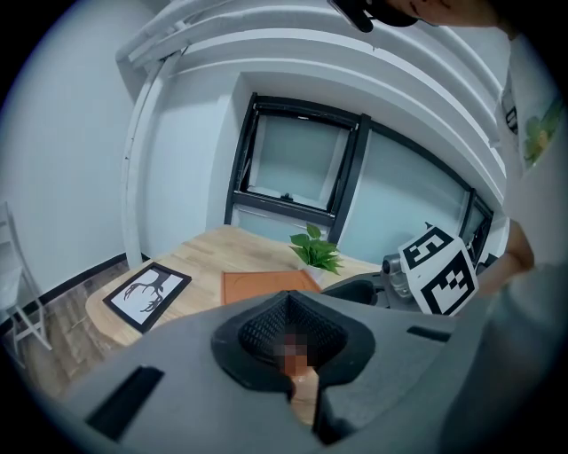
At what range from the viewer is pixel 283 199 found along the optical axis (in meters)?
1.183

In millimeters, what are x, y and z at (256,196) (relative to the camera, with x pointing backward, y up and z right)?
(-1091, 252, -238)

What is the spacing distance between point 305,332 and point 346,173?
43.48 inches

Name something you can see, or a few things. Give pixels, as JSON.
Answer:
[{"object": "window", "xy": [293, 168]}]

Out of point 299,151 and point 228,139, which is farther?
point 299,151

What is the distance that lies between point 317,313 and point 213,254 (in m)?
0.529

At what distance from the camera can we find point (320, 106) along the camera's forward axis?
82.8cm

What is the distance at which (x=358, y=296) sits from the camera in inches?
6.93

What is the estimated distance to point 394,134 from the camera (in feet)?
2.688

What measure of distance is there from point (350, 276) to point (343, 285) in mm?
454

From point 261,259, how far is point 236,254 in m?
0.108

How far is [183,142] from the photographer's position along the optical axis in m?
0.738

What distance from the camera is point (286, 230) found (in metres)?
1.174

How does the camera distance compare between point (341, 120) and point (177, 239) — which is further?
point (177, 239)

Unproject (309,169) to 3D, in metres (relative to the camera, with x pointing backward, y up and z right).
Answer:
(-1.124, 0.503, 0.211)

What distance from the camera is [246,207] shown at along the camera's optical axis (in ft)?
3.754

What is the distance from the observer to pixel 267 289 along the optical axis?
0.302m

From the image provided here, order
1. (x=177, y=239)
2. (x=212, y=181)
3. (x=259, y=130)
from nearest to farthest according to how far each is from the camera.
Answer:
(x=212, y=181) → (x=177, y=239) → (x=259, y=130)
